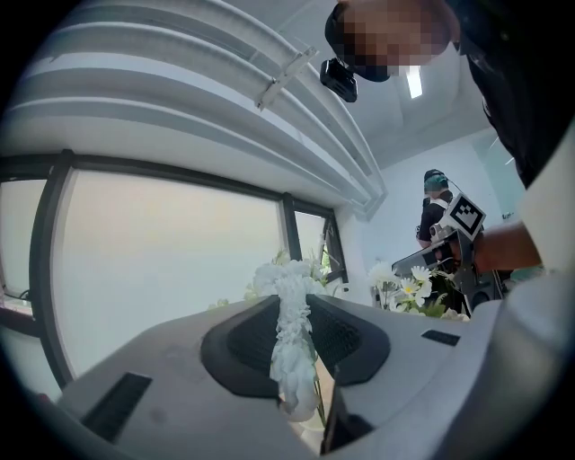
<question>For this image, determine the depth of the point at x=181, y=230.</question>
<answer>approx. 0.634 m</answer>
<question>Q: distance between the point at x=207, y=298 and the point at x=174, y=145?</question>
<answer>approx. 0.808 m</answer>
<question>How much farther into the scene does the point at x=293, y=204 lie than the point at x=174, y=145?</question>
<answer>approx. 0.776 m</answer>
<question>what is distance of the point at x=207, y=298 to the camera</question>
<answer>approx. 0.638 m</answer>
